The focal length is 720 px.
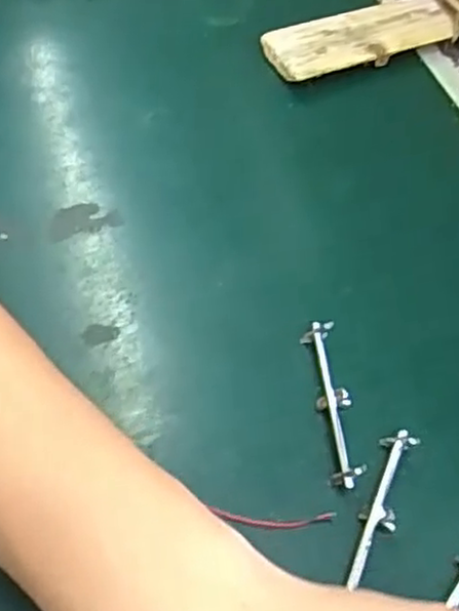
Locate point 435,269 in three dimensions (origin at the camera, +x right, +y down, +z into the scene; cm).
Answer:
(10.6, -1.9, 37.1)

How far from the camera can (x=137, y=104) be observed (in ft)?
1.367

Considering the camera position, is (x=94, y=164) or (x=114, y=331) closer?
(x=114, y=331)

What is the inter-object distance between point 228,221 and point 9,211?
0.371 ft

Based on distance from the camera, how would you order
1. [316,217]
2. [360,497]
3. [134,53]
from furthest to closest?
[134,53] > [316,217] > [360,497]

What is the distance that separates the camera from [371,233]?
38.2 centimetres

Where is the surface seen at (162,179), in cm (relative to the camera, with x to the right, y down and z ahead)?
(-3.7, -6.9, 39.1)

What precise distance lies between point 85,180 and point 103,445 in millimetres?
187

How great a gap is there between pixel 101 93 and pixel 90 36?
57 mm

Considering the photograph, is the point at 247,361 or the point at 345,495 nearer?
the point at 345,495

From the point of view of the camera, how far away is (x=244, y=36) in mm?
452

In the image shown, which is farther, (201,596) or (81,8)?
(81,8)

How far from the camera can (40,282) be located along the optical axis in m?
0.348

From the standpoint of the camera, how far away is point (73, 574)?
219 millimetres

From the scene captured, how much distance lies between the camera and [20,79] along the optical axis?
423mm

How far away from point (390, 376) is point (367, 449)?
0.038 meters

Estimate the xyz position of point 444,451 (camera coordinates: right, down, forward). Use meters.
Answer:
(0.090, 0.060, 0.314)

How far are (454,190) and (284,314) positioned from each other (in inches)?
5.21

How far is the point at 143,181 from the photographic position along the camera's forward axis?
0.388 meters

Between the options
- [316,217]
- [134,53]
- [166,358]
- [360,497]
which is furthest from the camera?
[134,53]

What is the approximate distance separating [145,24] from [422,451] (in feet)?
1.037

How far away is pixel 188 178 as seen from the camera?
0.395 meters

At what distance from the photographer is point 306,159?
40.5 centimetres
